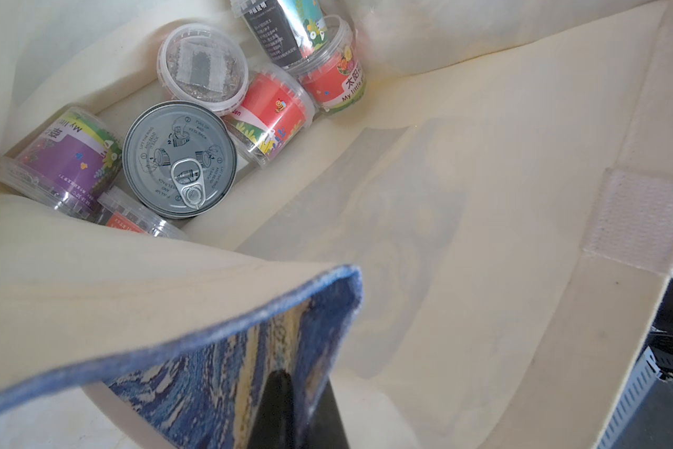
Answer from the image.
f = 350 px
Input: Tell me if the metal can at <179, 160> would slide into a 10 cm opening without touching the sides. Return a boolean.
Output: true
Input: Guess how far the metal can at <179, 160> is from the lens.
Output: I'd say 23.4 cm.
